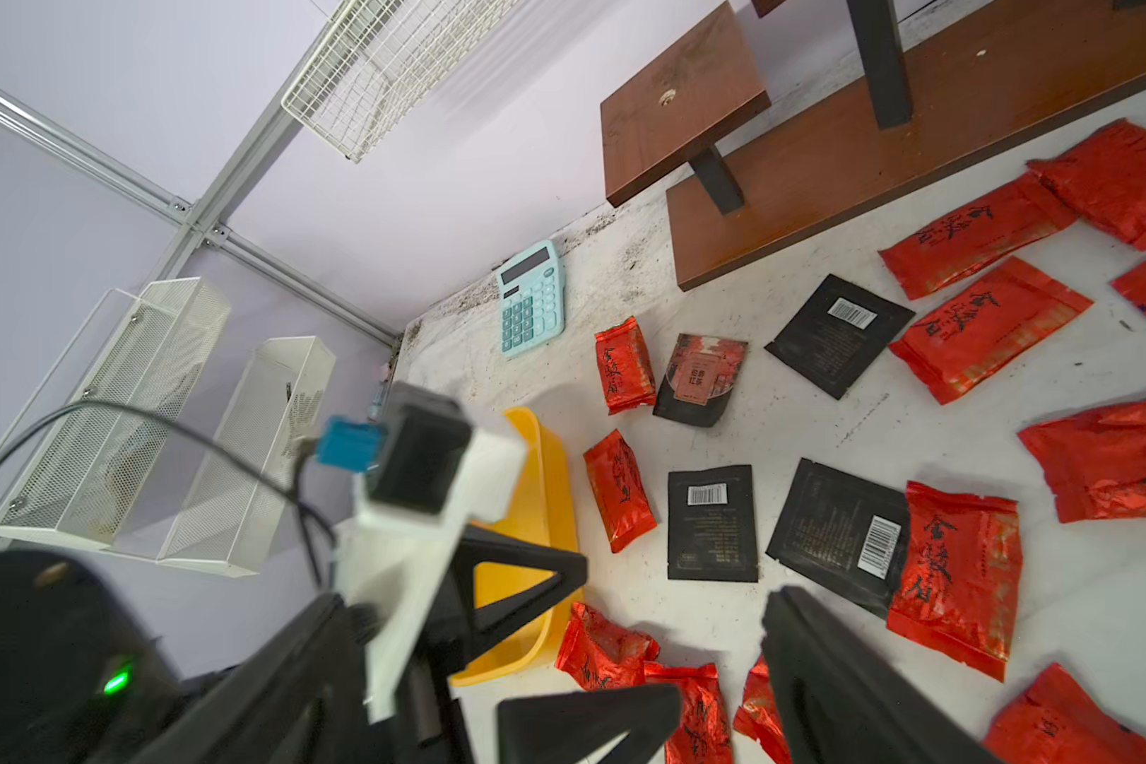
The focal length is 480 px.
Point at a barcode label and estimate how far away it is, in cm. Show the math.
Pixel: (880, 543)
Opposite edges: (870, 573), (888, 520)
Apparent size = √((888 - 870)² + (573 - 520)²) = 56 px
Real size ≈ 3.6 cm
Depth = focal length · real size / apparent size = 480 · 3.6 / 56 = 30.9 cm
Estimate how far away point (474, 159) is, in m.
0.677
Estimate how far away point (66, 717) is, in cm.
9.0
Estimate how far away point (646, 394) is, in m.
0.505
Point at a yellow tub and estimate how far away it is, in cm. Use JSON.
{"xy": [545, 461], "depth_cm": 49.4}
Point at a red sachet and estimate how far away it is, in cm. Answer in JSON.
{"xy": [1017, 305], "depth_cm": 33.0}
